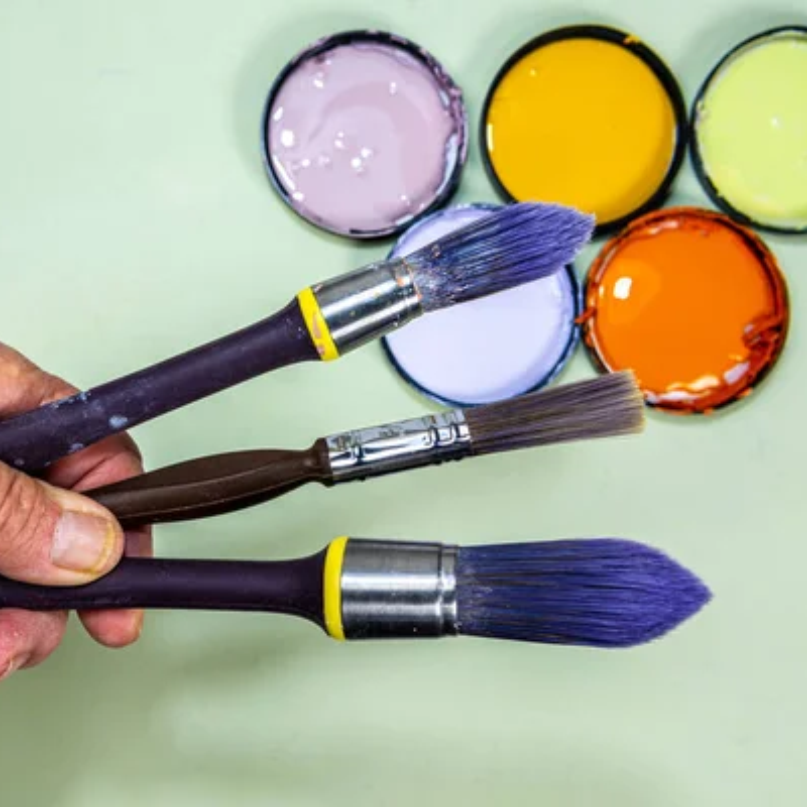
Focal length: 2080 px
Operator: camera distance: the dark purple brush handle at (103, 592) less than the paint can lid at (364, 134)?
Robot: yes
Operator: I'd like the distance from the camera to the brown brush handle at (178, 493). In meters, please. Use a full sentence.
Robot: The distance from the camera to the brown brush handle at (178, 493) is 0.569 meters.
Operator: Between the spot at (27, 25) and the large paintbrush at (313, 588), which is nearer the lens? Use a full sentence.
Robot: Of the large paintbrush at (313, 588) and the spot at (27, 25), the shallower in depth is the large paintbrush at (313, 588).
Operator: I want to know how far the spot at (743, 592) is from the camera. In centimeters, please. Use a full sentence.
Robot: The distance from the camera to the spot at (743, 592) is 65.6 centimeters.
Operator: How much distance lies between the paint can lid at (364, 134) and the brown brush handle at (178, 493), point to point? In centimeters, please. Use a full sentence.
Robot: A string stretched from the paint can lid at (364, 134) to the brown brush handle at (178, 493) would measure 16.9 centimeters.
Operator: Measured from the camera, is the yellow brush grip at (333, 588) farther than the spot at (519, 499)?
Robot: no
